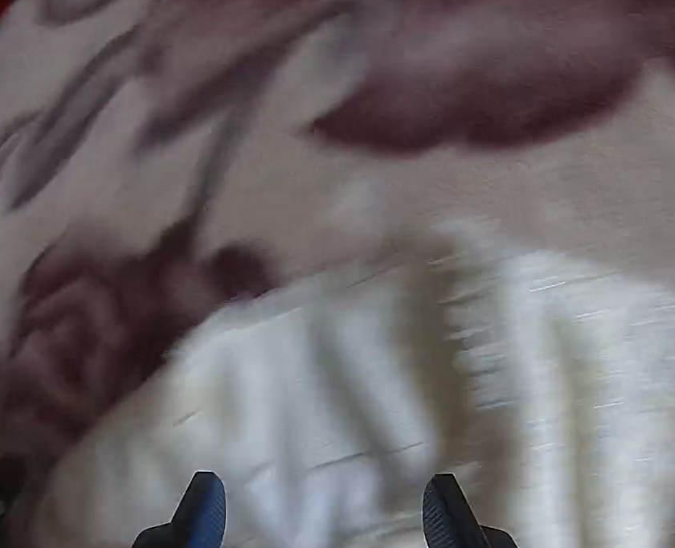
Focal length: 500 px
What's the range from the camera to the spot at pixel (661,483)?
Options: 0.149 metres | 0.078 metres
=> 0.149 metres
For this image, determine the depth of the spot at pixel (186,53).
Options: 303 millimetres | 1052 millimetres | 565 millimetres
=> 303 millimetres
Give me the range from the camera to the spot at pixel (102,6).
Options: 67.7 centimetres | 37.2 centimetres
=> 37.2 centimetres
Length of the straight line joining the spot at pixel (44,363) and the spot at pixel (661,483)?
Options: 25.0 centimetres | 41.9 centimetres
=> 41.9 centimetres
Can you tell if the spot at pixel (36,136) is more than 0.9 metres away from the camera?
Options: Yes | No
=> No
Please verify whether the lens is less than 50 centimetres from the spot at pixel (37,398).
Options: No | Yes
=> Yes
